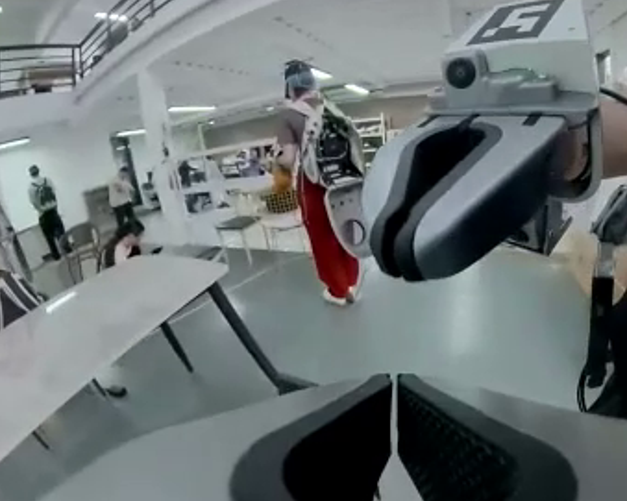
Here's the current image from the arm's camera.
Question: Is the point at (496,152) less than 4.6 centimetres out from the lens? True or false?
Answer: false

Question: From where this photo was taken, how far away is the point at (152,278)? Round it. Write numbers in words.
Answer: ninety-six centimetres

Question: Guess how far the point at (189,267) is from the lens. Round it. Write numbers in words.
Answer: one hundred one centimetres

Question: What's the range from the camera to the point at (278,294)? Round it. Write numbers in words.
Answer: two hundred twenty-nine centimetres

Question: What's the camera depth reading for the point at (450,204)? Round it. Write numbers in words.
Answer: eight centimetres

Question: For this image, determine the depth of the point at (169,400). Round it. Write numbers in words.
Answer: one hundred forty-nine centimetres

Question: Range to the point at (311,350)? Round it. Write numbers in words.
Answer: one hundred sixty-two centimetres

